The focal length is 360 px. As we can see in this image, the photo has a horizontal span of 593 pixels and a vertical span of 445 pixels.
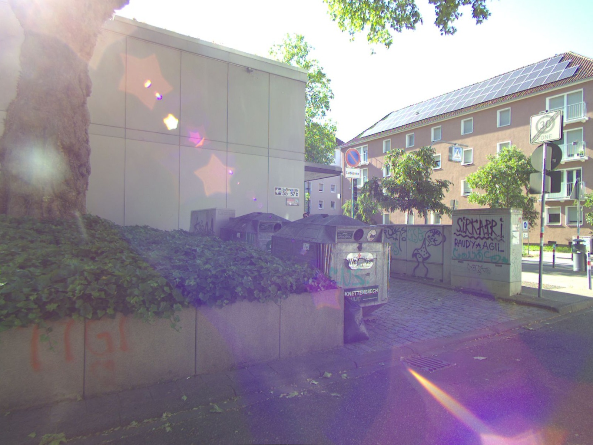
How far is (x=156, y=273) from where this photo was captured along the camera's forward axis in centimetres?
369

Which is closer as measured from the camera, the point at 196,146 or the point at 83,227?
the point at 83,227

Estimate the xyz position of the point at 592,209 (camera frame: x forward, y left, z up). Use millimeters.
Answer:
(24494, -19128, 793)

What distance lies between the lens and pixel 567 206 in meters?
28.9

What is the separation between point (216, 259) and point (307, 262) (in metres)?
1.50

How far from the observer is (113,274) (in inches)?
137

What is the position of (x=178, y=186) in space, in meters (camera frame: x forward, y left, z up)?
(11.80, 3.87, 1.12)

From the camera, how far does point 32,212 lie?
18.8 ft

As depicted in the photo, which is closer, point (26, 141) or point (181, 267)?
point (181, 267)

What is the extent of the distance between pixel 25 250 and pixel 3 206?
2.62 meters

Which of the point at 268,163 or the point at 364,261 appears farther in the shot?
the point at 268,163

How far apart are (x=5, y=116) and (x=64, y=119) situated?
0.89 metres

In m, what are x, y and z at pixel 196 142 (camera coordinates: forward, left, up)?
(12.13, 3.37, 2.58)

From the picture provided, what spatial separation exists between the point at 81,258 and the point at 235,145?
9.78m

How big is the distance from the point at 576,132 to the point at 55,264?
35.0 m

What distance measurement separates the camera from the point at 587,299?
26.1 ft

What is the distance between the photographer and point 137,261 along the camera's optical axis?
408 cm

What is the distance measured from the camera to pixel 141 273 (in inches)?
140

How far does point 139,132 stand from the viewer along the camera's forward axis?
11099mm

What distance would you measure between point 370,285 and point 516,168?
21361mm

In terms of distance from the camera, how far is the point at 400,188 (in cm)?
1750

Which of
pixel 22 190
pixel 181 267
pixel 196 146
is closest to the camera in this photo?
pixel 181 267

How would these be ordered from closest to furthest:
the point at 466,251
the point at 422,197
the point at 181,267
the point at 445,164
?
the point at 181,267
the point at 466,251
the point at 422,197
the point at 445,164
